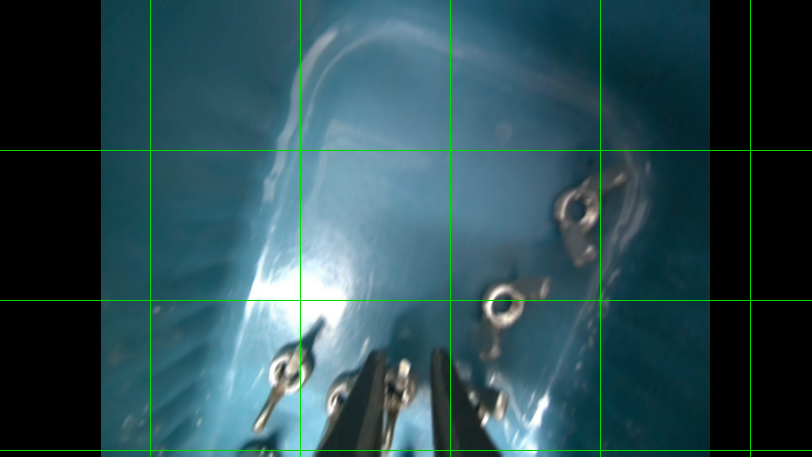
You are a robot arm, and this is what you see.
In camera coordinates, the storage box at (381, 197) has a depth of 10.3 centimetres.
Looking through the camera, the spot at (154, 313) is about 6.9 centimetres away.
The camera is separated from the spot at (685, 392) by 8.1 centimetres.
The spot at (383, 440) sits 6.1 centimetres from the camera.
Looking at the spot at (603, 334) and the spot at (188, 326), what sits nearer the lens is the spot at (188, 326).
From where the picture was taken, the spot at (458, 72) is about 10.0 centimetres away.
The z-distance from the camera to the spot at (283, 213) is 10.0 centimetres.
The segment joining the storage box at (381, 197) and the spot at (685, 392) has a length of 11.1 centimetres.
